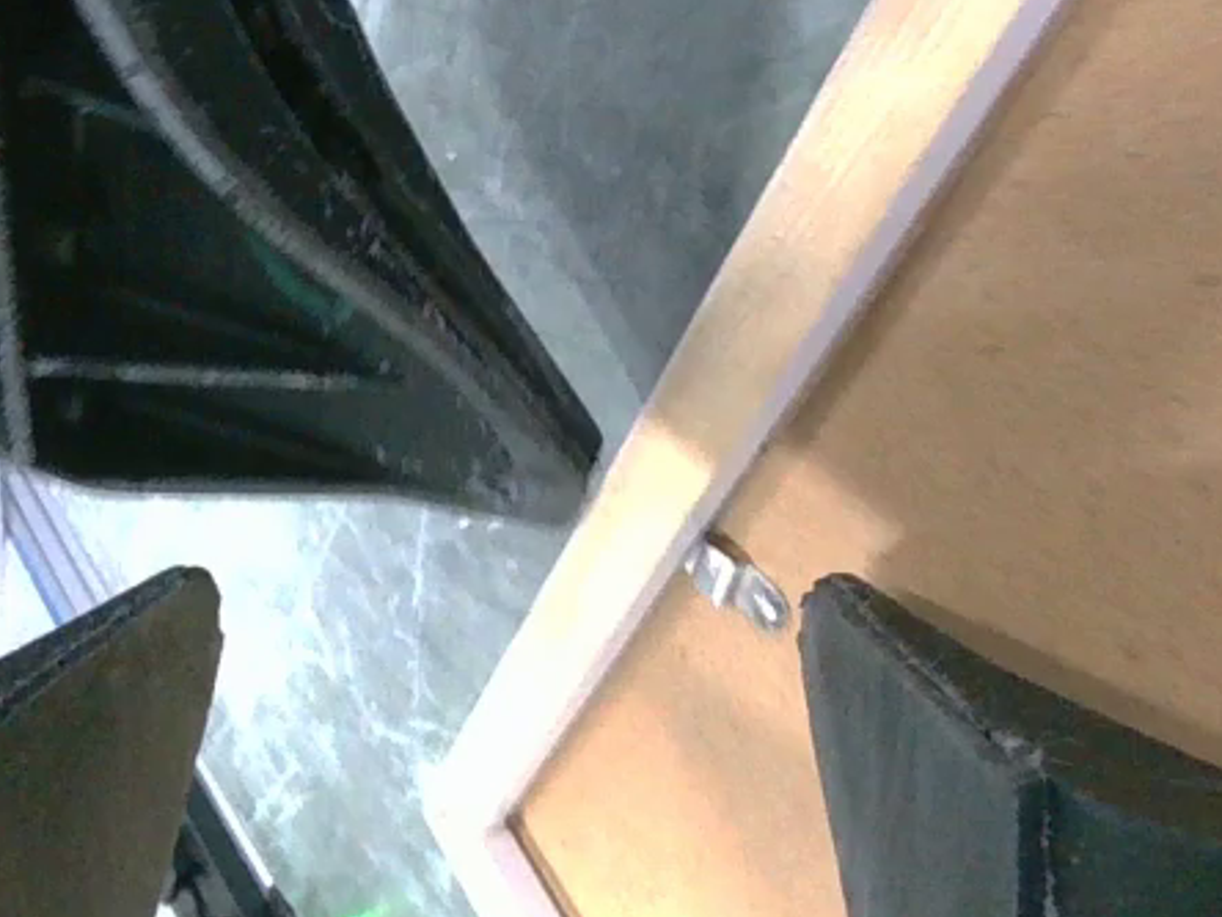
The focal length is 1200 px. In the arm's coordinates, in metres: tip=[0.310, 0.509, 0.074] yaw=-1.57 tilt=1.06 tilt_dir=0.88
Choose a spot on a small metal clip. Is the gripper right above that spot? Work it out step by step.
Small metal clip: at (736, 585)
Going straight down, the gripper lands at: (732, 533)
Gap right in the picture: about 0.000 m
Gap up in the picture: about -0.008 m
Picture right, in the arm's axes = (cos(yaw), sin(yaw)) = (cos(-1.57), sin(-1.57)) = (0.001, -1.000)
Picture up, in the arm's axes = (-sin(yaw), cos(yaw)) = (1.000, 0.001)
Move = gap right * picture right + gap up * picture up = 0.000 * (0.001, -1.000) + (-0.008) * (1.000, 0.001) = (-0.008, 0.000) m
Target = tip + move = (0.310, 0.509) + (-0.008, 0.000) = (0.302, 0.509) m
Length of the move = sqrt((-0.008)^2 + 0.000^2) = 0.008 m
Lined up (within 0.02 m)? 0.008 < 0.02, so yes
